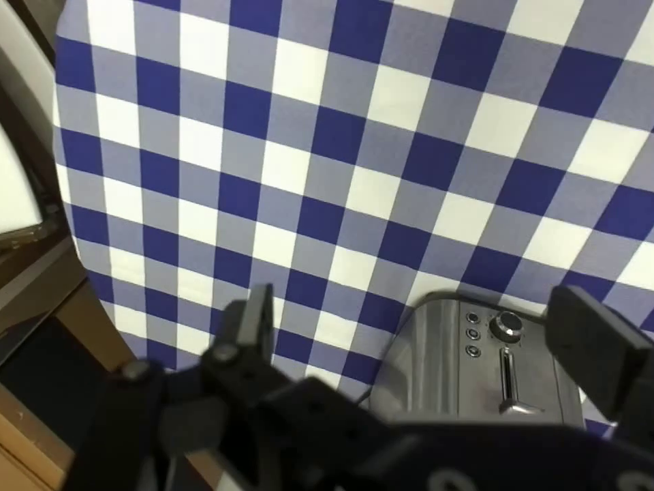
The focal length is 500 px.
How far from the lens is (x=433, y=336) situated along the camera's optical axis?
436 mm

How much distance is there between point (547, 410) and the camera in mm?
384

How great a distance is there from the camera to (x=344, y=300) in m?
0.52

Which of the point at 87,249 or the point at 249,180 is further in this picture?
the point at 87,249

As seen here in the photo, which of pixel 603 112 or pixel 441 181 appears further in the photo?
pixel 441 181

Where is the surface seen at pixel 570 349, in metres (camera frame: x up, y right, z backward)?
(-0.031, 0.072, -0.149)

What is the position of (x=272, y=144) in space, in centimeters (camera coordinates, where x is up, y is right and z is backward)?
(9.0, -4.8, -44.1)

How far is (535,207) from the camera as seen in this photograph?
421 mm

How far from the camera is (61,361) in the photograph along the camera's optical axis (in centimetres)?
90.5

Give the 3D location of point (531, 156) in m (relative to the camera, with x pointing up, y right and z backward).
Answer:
(0.070, 0.161, -0.400)

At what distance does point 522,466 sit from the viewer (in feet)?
0.28

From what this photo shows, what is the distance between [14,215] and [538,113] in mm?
799

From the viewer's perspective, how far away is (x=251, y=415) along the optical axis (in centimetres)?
9.7

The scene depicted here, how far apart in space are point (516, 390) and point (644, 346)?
281 millimetres

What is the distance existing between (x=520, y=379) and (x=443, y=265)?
4.74 inches

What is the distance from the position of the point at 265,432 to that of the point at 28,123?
3.176 feet

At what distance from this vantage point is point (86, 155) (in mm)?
491

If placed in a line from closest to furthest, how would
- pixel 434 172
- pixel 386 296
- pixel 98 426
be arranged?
pixel 98 426, pixel 434 172, pixel 386 296

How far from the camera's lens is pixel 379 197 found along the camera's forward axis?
447mm

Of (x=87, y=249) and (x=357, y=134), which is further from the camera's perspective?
(x=87, y=249)

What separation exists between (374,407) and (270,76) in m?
0.33

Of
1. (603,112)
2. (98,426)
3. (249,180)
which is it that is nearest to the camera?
(98,426)

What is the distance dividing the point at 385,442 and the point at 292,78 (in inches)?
14.43
